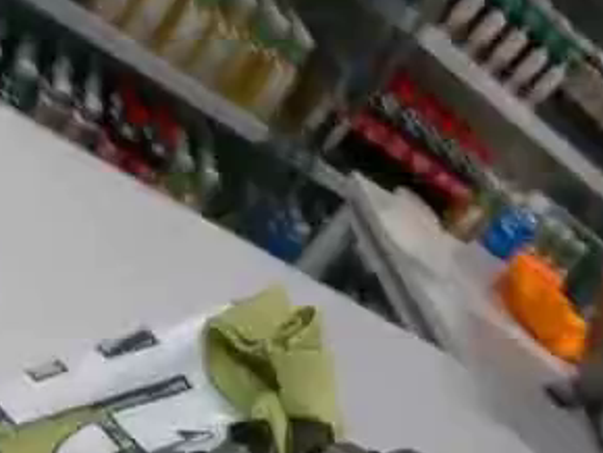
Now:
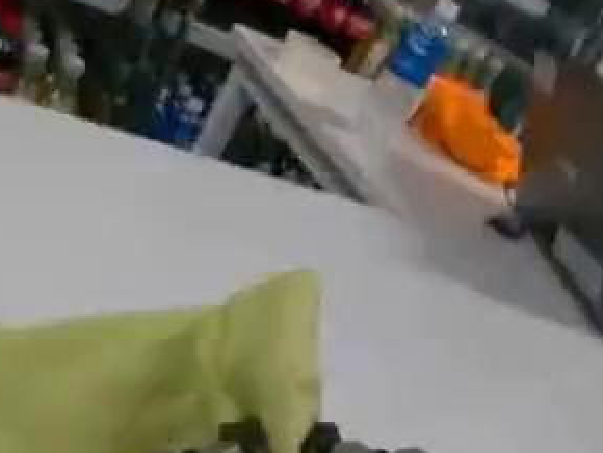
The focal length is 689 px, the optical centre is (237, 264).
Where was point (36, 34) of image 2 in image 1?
[185, 145]
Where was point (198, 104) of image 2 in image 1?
[305, 229]
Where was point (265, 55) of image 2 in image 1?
[373, 202]
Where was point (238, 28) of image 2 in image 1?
[355, 174]
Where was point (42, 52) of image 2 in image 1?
[188, 161]
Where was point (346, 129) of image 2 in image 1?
[432, 281]
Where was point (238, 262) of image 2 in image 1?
[340, 370]
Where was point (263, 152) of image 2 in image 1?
[352, 280]
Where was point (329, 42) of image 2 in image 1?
[430, 202]
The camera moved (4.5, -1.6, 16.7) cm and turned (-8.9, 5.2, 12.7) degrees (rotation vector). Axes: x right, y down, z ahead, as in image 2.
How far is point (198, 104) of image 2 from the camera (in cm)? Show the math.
In image 1: (305, 229)
Lens distortion: small
Corrected for the turn = (305, 229) rotated by (8.9, -5.2, -12.7) degrees = (222, 114)
Shift in x = 222 − 198 = 24 px
Pixels from centre = 222 − 237 = -15 px
Depth = (focal length × move right − pixels from centre × move ahead) / shift = (689 × 4.5 − (-15) × 16.7) / 24 = (3100.5 − (-250.5)) / 24 = 3351 / 24 = 139.6 cm
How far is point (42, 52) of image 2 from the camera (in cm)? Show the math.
In image 1: (188, 161)
Lens distortion: small
Corrected for the turn = (188, 161) rotated by (8.9, -5.2, -12.7) degrees = (87, 68)
Shift in x = 87 − 42 = 45 px
Pixels from centre = 87 − 237 = -150 px
Depth = (focal length × move right − pixels from centre × move ahead) / shift = (689 × 4.5 − (-150) × 16.7) / 45 = (3100.5 − (-2505)) / 45 = 5605.5 / 45 = 124.6 cm
